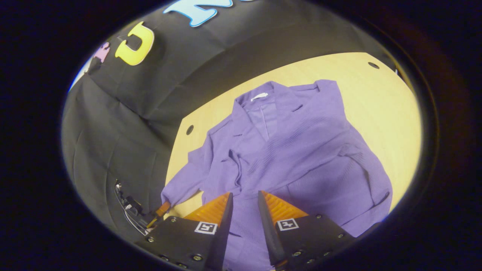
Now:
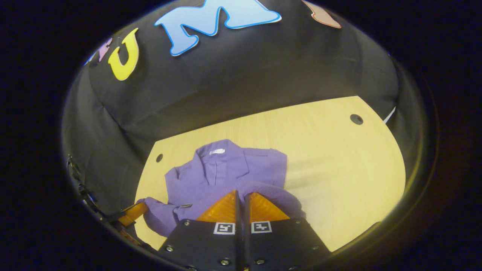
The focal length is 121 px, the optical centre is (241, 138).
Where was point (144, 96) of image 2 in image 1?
[164, 71]
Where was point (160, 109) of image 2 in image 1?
[184, 79]
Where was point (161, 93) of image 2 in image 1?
[184, 61]
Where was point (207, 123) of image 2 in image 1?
[238, 82]
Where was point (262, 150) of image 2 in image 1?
[308, 86]
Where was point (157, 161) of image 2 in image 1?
[188, 133]
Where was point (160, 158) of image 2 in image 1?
[191, 129]
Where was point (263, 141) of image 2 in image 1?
[304, 81]
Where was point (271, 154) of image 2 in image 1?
[322, 85]
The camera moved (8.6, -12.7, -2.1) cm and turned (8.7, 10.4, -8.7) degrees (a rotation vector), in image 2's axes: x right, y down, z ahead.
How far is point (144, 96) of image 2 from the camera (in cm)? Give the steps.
Match in image 1: (164, 71)
Lens distortion: too large to triangulate
Depth ≈ 40.0 cm
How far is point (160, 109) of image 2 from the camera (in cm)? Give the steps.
Match in image 1: (184, 79)
Lens distortion: too large to triangulate
Depth ≈ 45.9 cm
